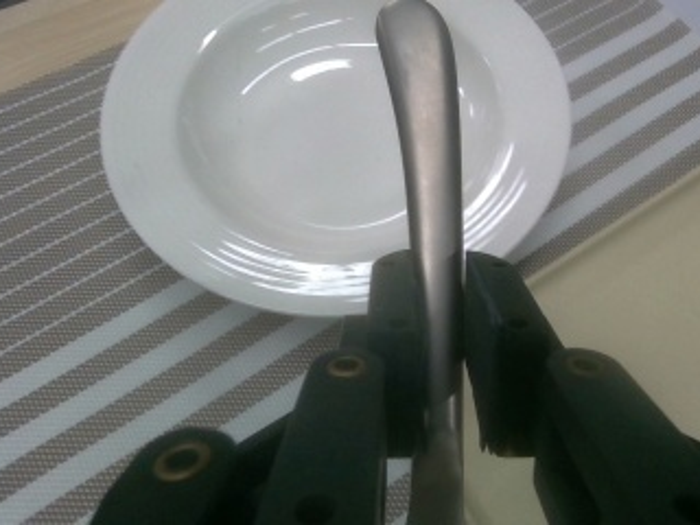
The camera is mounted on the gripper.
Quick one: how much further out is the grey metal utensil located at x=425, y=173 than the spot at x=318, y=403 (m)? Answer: roughly 0.033 metres
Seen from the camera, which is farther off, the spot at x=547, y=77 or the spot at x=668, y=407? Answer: the spot at x=547, y=77
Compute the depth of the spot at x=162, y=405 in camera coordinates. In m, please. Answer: roughly 0.203 metres
